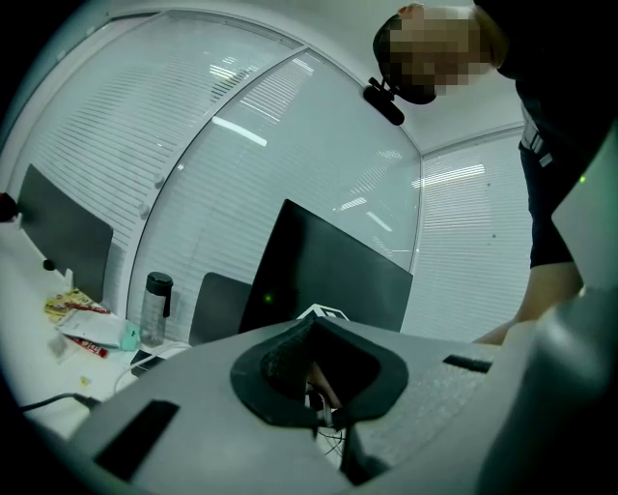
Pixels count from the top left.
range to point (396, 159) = 83.0 centimeters.
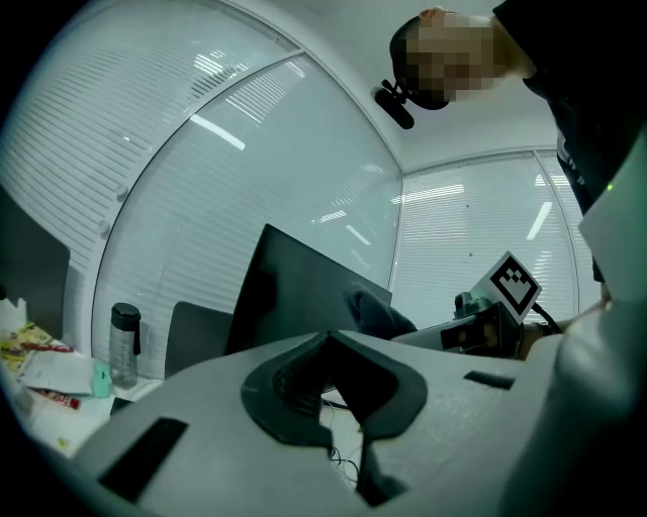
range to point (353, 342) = 8.6 centimeters.
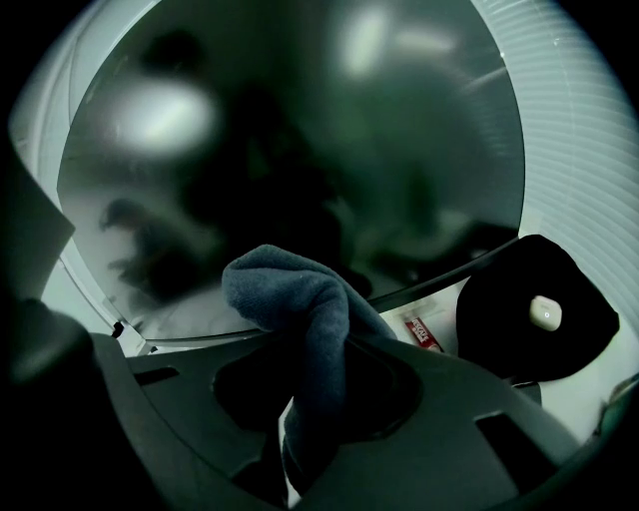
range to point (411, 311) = 20.3 centimeters.
